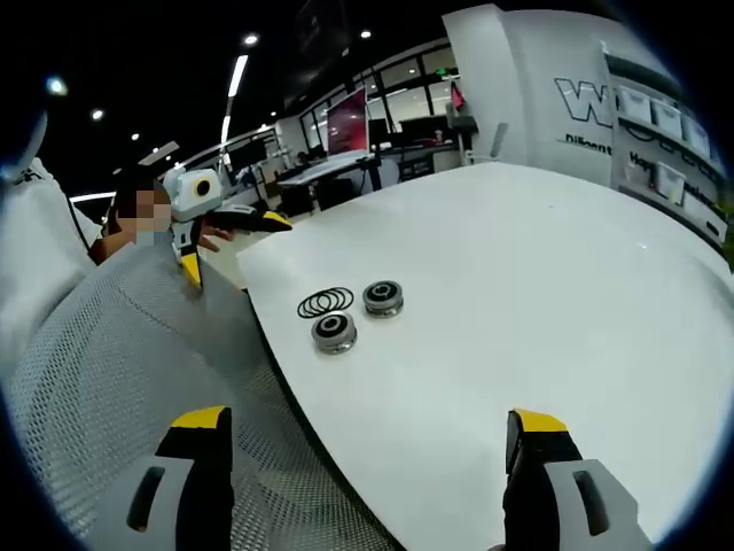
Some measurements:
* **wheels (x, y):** 333,328
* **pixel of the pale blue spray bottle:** can't see any pale blue spray bottle
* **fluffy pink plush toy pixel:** no fluffy pink plush toy in this image
